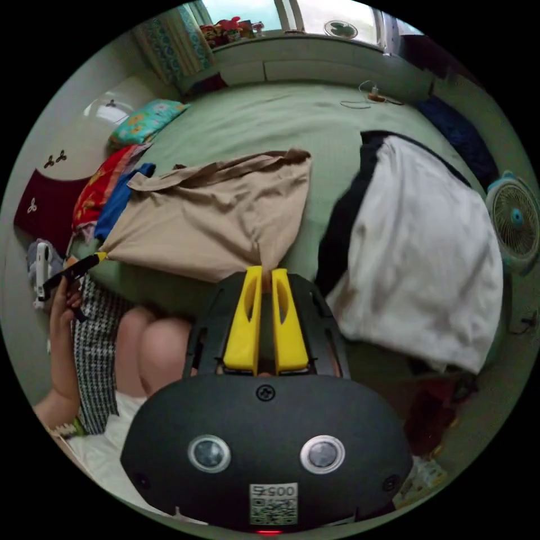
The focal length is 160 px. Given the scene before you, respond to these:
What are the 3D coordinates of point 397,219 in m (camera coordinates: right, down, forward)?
(0.117, -0.051, 0.113)

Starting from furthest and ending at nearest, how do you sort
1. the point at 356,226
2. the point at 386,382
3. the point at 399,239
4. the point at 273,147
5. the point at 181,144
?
the point at 181,144 > the point at 273,147 > the point at 386,382 > the point at 356,226 > the point at 399,239

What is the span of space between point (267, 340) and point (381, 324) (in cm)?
16.0

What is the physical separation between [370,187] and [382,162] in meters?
0.057

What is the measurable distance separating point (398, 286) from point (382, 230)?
5.1 centimetres

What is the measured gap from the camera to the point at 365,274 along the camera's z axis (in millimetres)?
111

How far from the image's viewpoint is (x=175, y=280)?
0.292 meters

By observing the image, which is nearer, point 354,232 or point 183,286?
point 354,232

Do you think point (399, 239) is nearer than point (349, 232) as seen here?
Yes

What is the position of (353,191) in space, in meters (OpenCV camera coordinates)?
(0.103, -0.105, 0.168)

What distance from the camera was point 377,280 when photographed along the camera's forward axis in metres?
0.107

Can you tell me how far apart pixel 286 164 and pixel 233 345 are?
0.347m

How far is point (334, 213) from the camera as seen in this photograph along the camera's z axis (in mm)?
167

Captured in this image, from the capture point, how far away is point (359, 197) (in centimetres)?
15.7

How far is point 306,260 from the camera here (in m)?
0.252

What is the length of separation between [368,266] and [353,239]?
1.52 inches

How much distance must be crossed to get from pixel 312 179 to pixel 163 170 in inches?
19.68

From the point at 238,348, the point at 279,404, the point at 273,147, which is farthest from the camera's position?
the point at 273,147

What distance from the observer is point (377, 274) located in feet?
0.351

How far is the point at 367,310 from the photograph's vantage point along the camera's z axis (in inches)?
4.35

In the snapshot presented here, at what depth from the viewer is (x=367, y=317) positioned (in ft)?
0.368

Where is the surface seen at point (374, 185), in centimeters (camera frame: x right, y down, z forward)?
(11.8, -10.2, 14.2)

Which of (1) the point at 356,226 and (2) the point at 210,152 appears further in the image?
(2) the point at 210,152
